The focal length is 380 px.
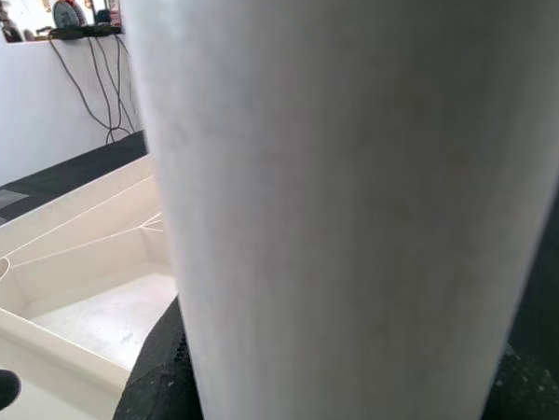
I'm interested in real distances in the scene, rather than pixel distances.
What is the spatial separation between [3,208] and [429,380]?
495 mm

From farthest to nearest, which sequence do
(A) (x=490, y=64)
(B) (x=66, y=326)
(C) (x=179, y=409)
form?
(B) (x=66, y=326) > (C) (x=179, y=409) > (A) (x=490, y=64)

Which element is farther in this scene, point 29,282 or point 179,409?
point 29,282

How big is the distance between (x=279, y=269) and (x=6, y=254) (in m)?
0.335

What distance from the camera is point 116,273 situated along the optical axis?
0.977 ft

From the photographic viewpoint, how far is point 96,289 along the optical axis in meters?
0.282

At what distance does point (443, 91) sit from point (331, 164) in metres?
0.014

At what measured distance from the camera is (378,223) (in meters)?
0.046

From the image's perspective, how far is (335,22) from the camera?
0.038m

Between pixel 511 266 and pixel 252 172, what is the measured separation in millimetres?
39

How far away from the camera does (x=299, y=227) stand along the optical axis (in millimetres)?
47

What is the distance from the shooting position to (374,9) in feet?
0.123

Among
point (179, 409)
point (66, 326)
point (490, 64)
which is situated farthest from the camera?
point (66, 326)

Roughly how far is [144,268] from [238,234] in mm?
277

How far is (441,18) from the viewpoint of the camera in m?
0.037

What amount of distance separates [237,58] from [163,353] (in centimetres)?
5.1

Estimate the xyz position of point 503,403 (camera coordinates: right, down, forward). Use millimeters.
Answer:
(37, 32, 62)

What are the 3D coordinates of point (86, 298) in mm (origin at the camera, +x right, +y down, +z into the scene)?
(-142, 64, 274)

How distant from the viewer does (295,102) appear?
0.041 meters

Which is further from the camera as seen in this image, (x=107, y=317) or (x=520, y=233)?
(x=107, y=317)

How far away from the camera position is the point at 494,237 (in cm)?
4.9

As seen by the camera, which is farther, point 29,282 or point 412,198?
point 29,282

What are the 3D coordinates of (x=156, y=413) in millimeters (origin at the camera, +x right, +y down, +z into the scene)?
(-19, 32, 59)
